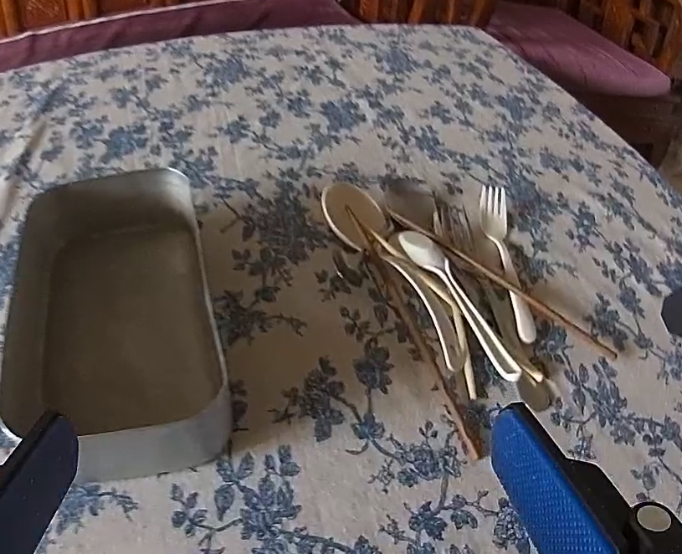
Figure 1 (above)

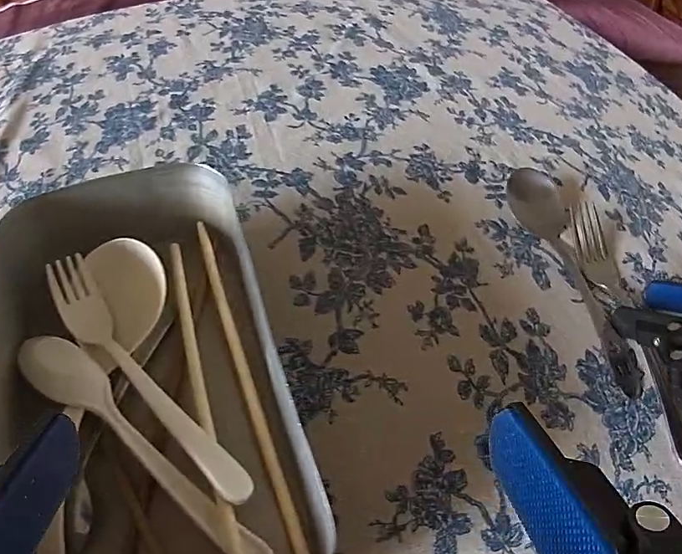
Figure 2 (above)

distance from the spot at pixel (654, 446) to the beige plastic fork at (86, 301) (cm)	29.9
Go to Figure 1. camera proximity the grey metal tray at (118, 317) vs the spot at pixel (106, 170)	grey metal tray at (118, 317)
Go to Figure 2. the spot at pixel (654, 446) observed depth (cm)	22.0
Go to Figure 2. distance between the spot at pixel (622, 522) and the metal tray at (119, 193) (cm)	25.4
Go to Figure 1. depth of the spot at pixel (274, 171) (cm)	45.2
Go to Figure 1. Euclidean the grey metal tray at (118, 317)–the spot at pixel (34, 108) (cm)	37.1
